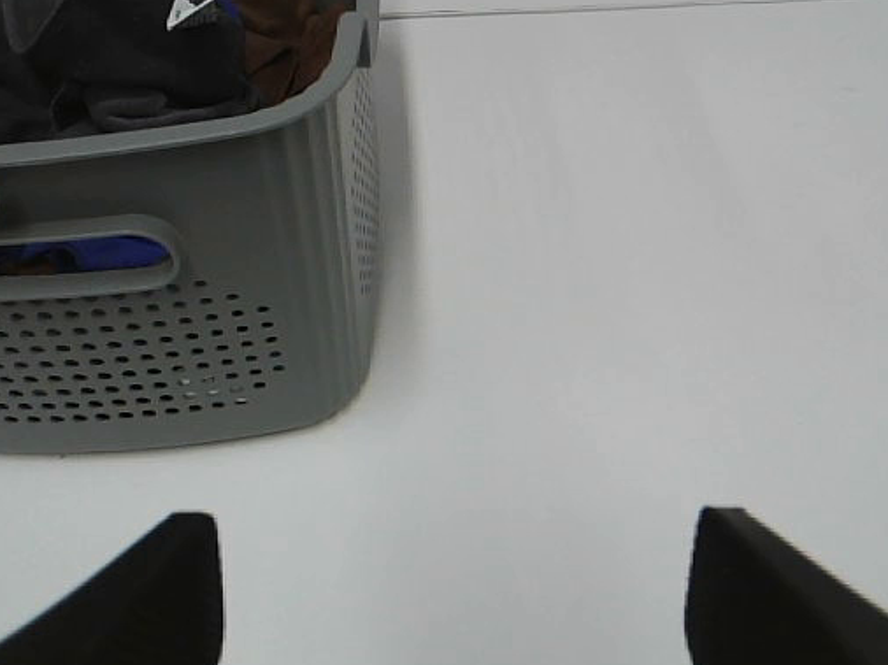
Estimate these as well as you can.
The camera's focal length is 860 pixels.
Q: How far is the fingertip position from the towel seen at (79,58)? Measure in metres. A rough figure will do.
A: 0.40 m
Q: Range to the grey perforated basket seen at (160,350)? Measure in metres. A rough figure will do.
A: 0.36 m
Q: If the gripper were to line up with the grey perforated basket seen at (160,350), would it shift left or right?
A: Left
